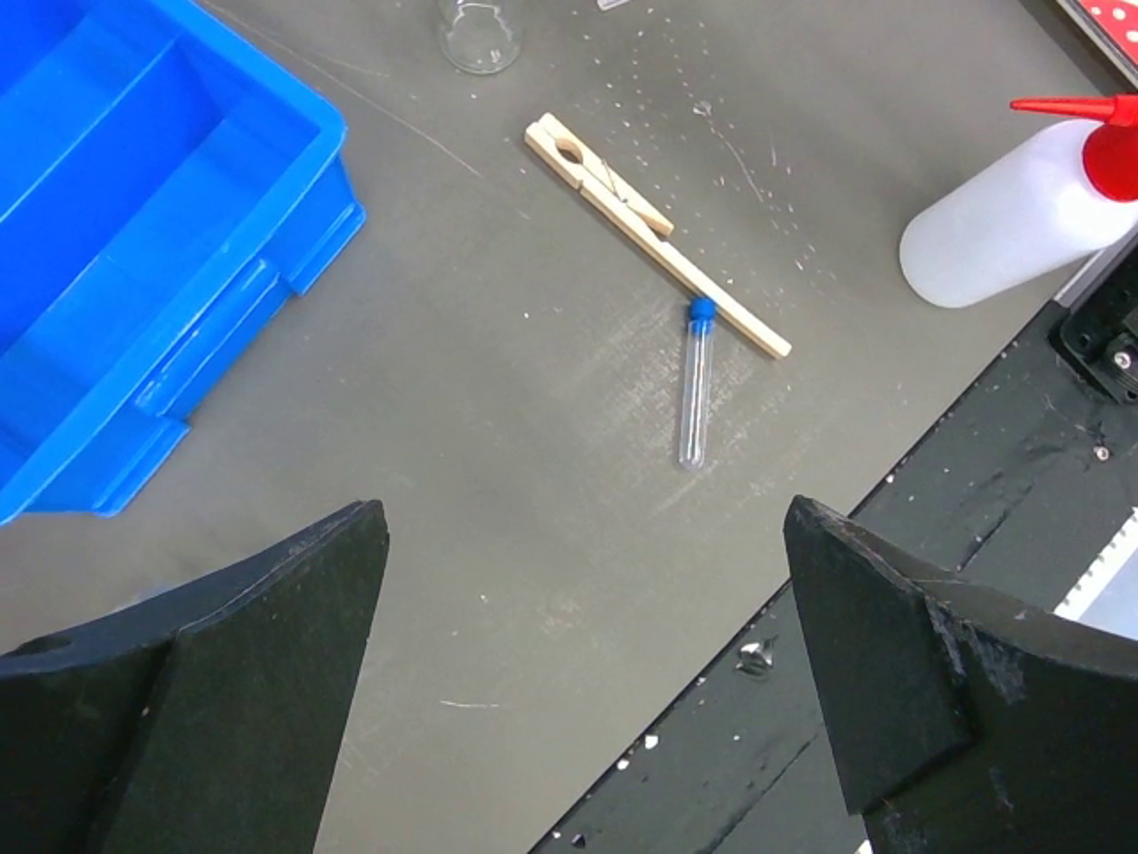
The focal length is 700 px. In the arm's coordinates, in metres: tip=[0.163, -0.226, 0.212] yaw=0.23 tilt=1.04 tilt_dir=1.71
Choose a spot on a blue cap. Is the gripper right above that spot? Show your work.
Blue cap: at (701, 310)
Going straight down, the gripper lands at: (529, 533)
Gap right in the image ≈ 0.087 m
Gap up in the image ≈ 0.113 m
Image right, in the arm's axes = (cos(yaw), sin(yaw)) = (cos(0.23), sin(0.23)) = (0.974, 0.228)
Image up, in the arm's axes = (-sin(yaw), cos(yaw)) = (-0.228, 0.974)
Move = gap right × image right + gap up × image up = 0.087 × (0.974, 0.228) + 0.113 × (-0.228, 0.974) = (0.059, 0.130) m
Target = tip + move = (0.163, -0.226) + (0.059, 0.130) = (0.222, -0.096) m
Distance to move = √(0.059² + 0.130²) = 0.143 m
Lined up (within 0.02 m)? 0.143 ≥ 0.02, so no
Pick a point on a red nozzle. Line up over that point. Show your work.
Red nozzle: at (1112, 146)
Going straight down, the gripper lands at: (529, 533)
Gap right in the image ≈ 0.220 m
Gap up in the image ≈ 0.148 m
Image right, in the arm's axes = (cos(yaw), sin(yaw)) = (cos(0.23), sin(0.23)) = (0.974, 0.228)
Image up, in the arm's axes = (-sin(yaw), cos(yaw)) = (-0.228, 0.974)
Move = gap right × image right + gap up × image up = 0.220 × (0.974, 0.228) + 0.148 × (-0.228, 0.974) = (0.181, 0.194) m
Target = tip + move = (0.163, -0.226) + (0.181, 0.194) = (0.344, -0.032) m
Distance to move = √(0.181² + 0.194²) = 0.265 m
Lined up to begin with (within 0.02 m)? 0.265 ≥ 0.02, so no
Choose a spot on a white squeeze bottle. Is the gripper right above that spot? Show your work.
White squeeze bottle: at (1053, 203)
Going straight down, the gripper lands at: (529, 533)
Gap right in the image ≈ 0.217 m
Gap up in the image ≈ 0.136 m
Image right, in the arm's axes = (cos(yaw), sin(yaw)) = (cos(0.23), sin(0.23)) = (0.974, 0.228)
Image up, in the arm's axes = (-sin(yaw), cos(yaw)) = (-0.228, 0.974)
Move = gap right × image right + gap up × image up = 0.217 × (0.974, 0.228) + 0.136 × (-0.228, 0.974) = (0.180, 0.182) m
Target = tip + move = (0.163, -0.226) + (0.180, 0.182) = (0.343, -0.044) m
Distance to move = √(0.180² + 0.182²) = 0.256 m
Lined up (within 0.02 m)? 0.256 ≥ 0.02, so no
